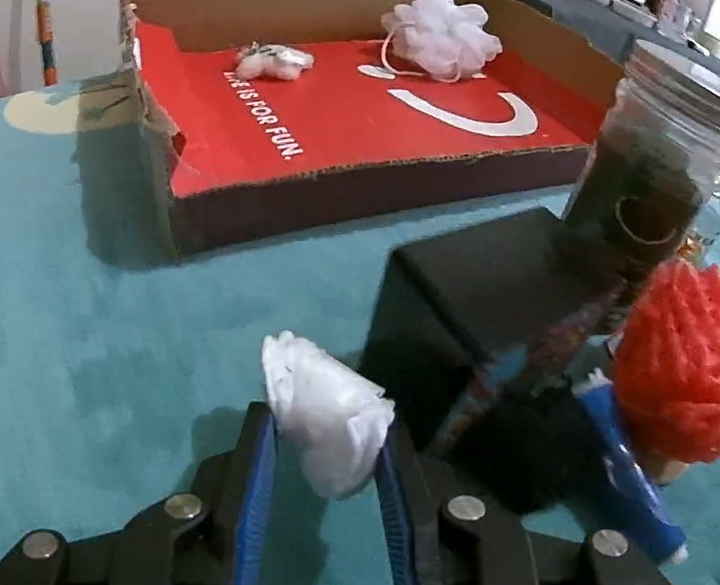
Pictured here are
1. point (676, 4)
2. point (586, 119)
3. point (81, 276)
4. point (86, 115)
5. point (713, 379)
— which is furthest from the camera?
point (676, 4)

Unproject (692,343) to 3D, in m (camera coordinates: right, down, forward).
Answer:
(0.114, 0.017, 0.135)

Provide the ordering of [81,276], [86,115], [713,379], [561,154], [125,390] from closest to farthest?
[713,379] < [125,390] < [81,276] < [561,154] < [86,115]

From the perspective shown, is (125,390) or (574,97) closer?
(125,390)

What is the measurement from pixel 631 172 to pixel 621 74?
0.233 metres

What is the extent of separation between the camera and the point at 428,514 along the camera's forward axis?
0.080m

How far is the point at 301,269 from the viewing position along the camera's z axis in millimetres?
207

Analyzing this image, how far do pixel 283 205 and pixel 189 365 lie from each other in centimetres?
7.8

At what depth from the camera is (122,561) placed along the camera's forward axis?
6.0 cm

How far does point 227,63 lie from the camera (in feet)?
1.158

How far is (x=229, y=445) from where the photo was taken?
147 millimetres

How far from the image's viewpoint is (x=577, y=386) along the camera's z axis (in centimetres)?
15.9

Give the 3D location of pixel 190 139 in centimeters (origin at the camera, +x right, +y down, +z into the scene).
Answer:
(-8.6, -7.9, 22.8)

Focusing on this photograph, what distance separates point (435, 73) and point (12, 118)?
13.53 inches

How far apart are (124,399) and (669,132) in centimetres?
22.0

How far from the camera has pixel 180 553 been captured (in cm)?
6.9

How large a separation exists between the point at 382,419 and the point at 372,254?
120 millimetres

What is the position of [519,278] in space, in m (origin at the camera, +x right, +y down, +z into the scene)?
(0.043, -0.004, 0.125)

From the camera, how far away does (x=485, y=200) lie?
270 mm

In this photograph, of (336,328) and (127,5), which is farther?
(127,5)

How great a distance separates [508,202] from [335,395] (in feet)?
0.660

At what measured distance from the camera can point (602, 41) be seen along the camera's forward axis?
0.839 m

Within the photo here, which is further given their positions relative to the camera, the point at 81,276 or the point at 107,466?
the point at 81,276
